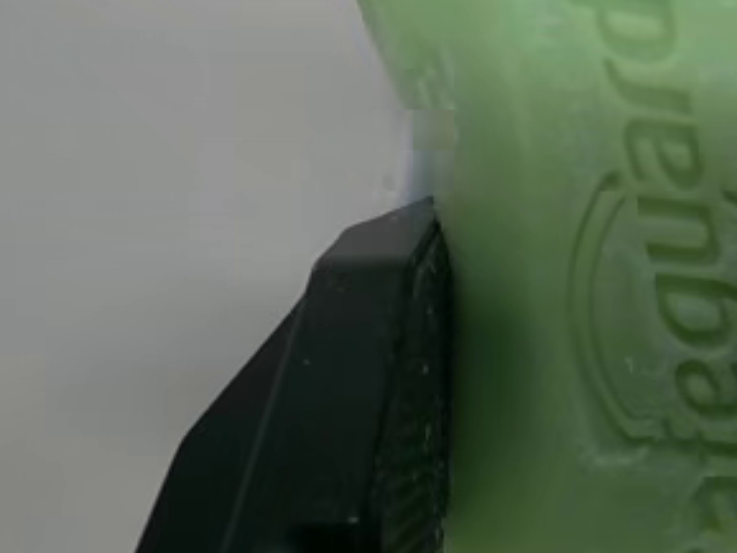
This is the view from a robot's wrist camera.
please estimate depth for the spot at column 539, row 480
[millimetres] -> 83 millimeters.
Let me know the depth of the spot at column 608, row 52. [millimetres] -> 79 millimeters.
please estimate depth for the spot at column 467, row 39
[millimetres] -> 83 millimeters.
The spot at column 641, row 510 is how far from the spot at column 539, row 480? [millimetres] -> 9 millimeters.
Q: distance between the spot at column 467, row 39 and the spot at column 661, row 490? [millimetres] -> 41 millimeters.
How far does the spot at column 697, row 133 lie from the point of view of this shot? [millimetres] -> 78 millimeters.
